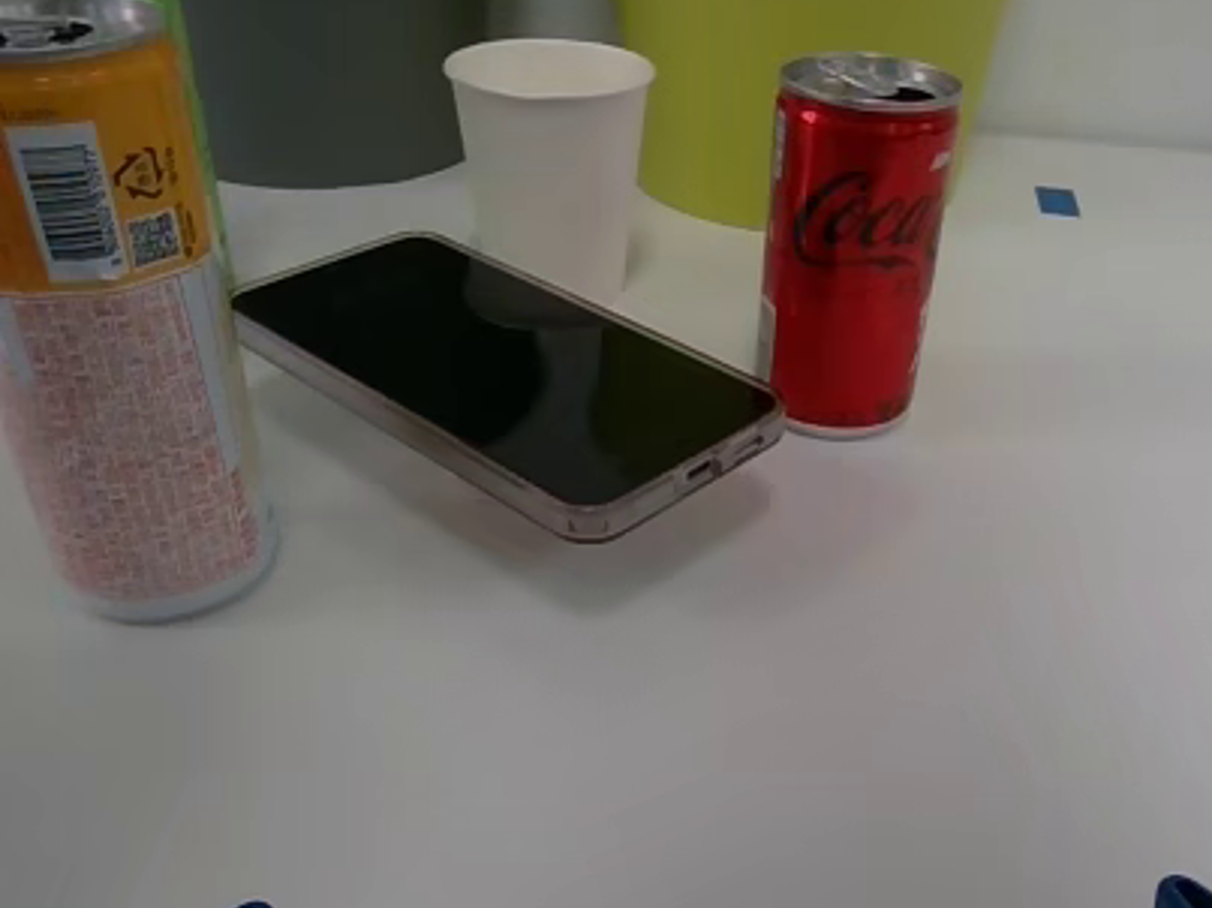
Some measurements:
Prompt: Which way must the camera pan, right or left, for the red can at x=858, y=169 to arrive at the middle of the frame?
Response: Right

Prompt: If the white paper cup and the orange can at x=97, y=142 were towed in a line straight toward the camera, would the orange can at x=97, y=142 be in front?
Response: Yes

Prompt: Suppose the red can at x=858, y=169 and the orange can at x=97, y=142 trade spots. Would the red can at x=858, y=169 then be the one farther right in the image?
Response: No

Prompt: Towing the orange can at x=97, y=142 and the white paper cup away from the lens together, is the white paper cup the trailing one?
Response: No

Prompt: In a horizontally flipped copy of this photo, is the orange can at x=97, y=142 to the right or left of the white paper cup?
Response: Right

